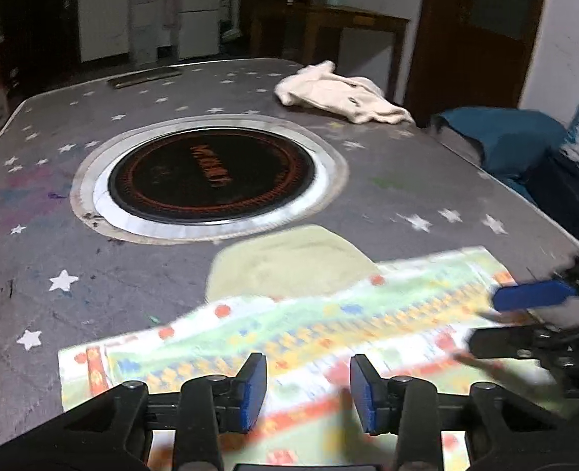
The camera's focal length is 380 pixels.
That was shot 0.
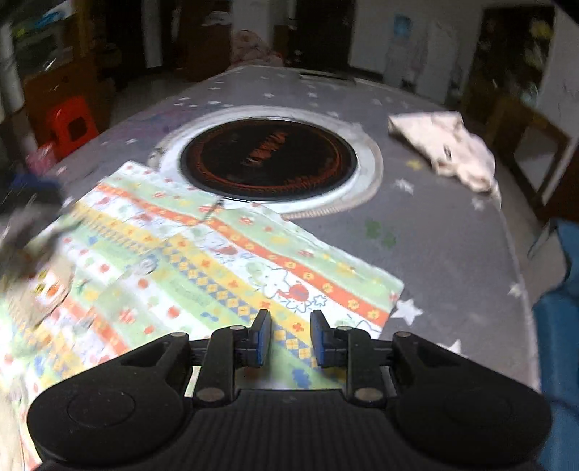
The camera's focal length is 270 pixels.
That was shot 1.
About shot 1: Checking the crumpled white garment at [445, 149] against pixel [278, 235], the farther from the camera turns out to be the crumpled white garment at [445, 149].
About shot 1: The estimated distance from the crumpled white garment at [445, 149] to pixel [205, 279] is 37.1 cm.
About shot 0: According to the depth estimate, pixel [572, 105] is 133.6 cm from the camera.
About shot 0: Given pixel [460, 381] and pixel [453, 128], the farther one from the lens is pixel [453, 128].
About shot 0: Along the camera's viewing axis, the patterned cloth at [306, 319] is 21.5 cm out.
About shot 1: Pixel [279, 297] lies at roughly 18.3 cm from the camera.
